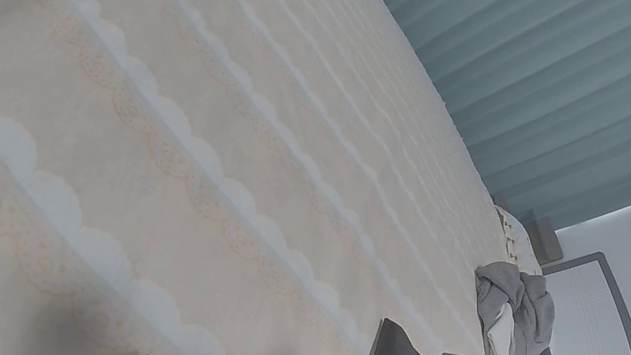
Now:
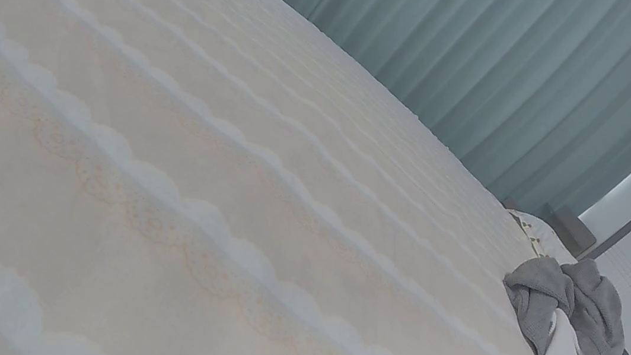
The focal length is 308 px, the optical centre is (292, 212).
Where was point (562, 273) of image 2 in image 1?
[519, 279]
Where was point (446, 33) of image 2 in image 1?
[493, 32]
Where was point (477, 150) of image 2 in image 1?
[485, 144]
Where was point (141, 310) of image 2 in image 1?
[340, 272]
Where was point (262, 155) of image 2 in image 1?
[368, 174]
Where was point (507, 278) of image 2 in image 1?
[478, 270]
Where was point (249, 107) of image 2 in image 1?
[358, 128]
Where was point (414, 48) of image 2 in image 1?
[459, 36]
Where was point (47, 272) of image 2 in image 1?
[311, 255]
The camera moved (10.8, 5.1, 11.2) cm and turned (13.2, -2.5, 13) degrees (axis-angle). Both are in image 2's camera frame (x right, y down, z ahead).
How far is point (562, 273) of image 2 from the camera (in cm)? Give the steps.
Same point in image 1: (519, 279)
Lens distortion: too large to triangulate
Depth by eye ≈ 37.9 cm
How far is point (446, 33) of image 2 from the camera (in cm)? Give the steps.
Same point in image 1: (493, 32)
Lens distortion: too large to triangulate
Depth by eye ≈ 114.0 cm
